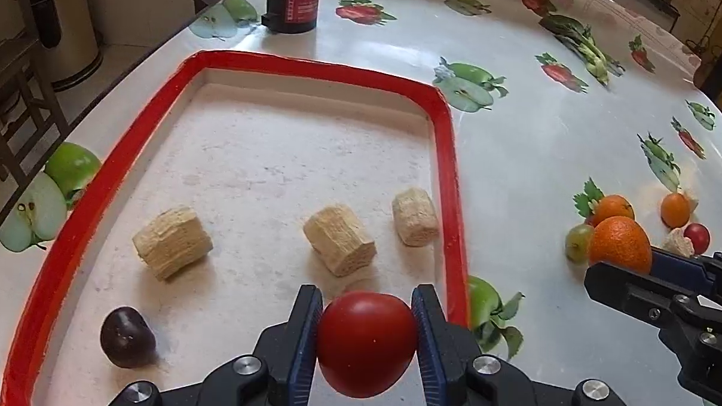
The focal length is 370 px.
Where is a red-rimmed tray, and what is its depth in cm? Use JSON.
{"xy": [70, 249], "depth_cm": 14.7}
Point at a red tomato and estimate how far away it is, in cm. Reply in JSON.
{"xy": [365, 330], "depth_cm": 9.7}
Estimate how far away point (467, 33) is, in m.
0.432
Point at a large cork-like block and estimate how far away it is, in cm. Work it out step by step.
Pixel: (335, 232)
Opposite edges: (318, 255), (362, 224)
Apparent size = sqrt((362 - 318)^2 + (255 - 224)^2) = 54 px
True size: about 2.7 cm
Distance = focal length * true size / apparent size = 370 * 2.7 / 54 = 18.5 cm
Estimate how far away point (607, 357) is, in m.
0.186
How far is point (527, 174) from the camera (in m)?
0.278
